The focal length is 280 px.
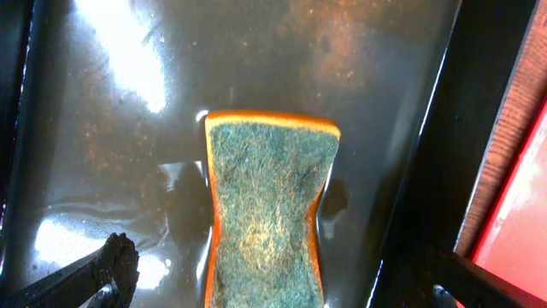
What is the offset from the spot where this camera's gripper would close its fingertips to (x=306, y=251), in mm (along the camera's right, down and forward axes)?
(14, 7, 22)

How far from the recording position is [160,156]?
0.408 ft

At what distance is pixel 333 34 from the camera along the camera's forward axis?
0.412 ft

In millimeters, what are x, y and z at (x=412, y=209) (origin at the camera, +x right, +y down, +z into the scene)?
(63, 25, 128)

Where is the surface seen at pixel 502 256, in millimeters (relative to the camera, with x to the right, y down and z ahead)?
(123, 55, 150)

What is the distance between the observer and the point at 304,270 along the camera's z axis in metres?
0.117

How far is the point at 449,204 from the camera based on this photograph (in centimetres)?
10.8

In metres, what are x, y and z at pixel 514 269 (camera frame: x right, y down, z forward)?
(0.131, 0.063, 0.152)

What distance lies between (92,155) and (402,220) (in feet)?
0.476

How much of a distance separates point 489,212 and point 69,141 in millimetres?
209

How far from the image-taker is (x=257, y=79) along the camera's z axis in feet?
0.409

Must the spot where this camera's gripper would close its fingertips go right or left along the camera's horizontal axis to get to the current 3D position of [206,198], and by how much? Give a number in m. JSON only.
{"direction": "left", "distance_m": 0.032}

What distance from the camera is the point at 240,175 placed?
0.110m

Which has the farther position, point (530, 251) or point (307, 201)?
point (530, 251)

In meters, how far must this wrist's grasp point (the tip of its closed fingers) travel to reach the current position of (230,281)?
0.034

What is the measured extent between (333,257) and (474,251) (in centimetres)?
7.8

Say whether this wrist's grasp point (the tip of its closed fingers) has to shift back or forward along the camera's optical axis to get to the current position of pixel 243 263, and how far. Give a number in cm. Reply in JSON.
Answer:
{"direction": "forward", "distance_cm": 2.0}

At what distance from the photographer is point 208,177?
117 mm

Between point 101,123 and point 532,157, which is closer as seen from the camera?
point 101,123

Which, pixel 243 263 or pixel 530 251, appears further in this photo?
pixel 530 251

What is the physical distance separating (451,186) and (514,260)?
0.087m

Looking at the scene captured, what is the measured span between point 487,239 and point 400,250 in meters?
0.056

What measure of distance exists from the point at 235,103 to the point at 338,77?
0.049 metres

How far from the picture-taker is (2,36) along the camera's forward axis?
10.3cm

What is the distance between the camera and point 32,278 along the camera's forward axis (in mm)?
122
